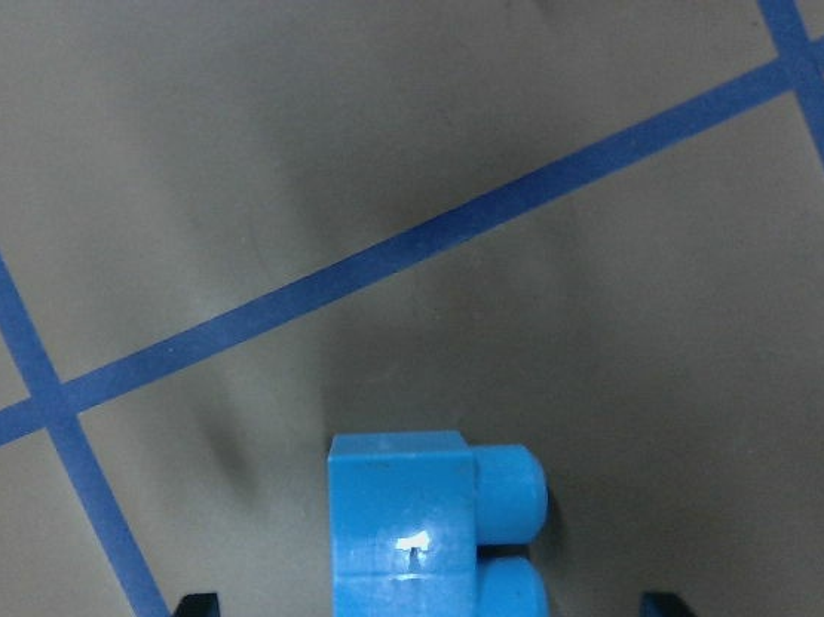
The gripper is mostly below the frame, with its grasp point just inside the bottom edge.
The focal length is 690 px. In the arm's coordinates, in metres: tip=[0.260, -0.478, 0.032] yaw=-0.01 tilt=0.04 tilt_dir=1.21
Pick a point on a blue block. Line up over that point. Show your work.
Blue block: at (425, 611)
Spot straight below the gripper: (432, 597)
Offset right in the picture: about -0.002 m
Offset up in the picture: about -0.004 m
Picture right, in the arm's axes = (cos(yaw), sin(yaw)) = (cos(-0.01), sin(-0.01)) = (1.000, -0.010)
Picture up, in the arm's axes = (-sin(yaw), cos(yaw)) = (0.010, 1.000)
Move = offset right * picture right + offset up * picture up = -0.002 * (1.000, -0.010) + (-0.004) * (0.010, 1.000) = (-0.002, -0.004) m
Goal = tip + move = (0.260, -0.478) + (-0.002, -0.004) = (0.258, -0.482) m
Length of the move = sqrt((-0.002)^2 + (-0.004)^2) = 0.004 m
Lined up before moving (within 0.02 m)? 0.004 < 0.02, so yes
